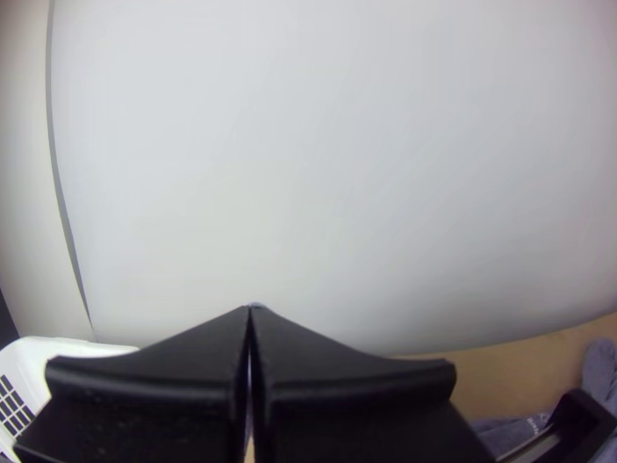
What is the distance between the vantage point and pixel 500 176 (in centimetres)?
42.5

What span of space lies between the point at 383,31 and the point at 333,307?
459mm

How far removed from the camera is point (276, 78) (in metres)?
0.42

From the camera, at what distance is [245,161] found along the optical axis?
0.46 m

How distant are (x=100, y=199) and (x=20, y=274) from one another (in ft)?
1.66

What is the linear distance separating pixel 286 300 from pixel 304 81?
358mm

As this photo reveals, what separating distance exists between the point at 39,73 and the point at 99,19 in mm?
234

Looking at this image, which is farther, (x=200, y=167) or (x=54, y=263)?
(x=54, y=263)

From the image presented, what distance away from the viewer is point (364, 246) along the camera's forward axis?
0.47 m

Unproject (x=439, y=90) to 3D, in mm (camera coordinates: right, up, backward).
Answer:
(213, 214, -404)

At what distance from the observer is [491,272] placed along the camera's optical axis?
1.525 ft

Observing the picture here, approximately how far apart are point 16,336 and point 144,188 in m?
0.97

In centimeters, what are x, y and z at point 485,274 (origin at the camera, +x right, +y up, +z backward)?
(31.8, -7.2, -46.6)

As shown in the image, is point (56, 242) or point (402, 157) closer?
point (402, 157)

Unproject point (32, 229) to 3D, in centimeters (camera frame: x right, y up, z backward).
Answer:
(-72.8, 0.7, -55.8)

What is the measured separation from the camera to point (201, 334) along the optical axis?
0.222 ft

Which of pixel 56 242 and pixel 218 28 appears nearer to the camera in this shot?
pixel 218 28

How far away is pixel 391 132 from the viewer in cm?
42.9

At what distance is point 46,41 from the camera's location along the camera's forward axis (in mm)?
418

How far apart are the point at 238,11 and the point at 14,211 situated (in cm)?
80.0

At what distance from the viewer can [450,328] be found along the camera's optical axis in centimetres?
49.5
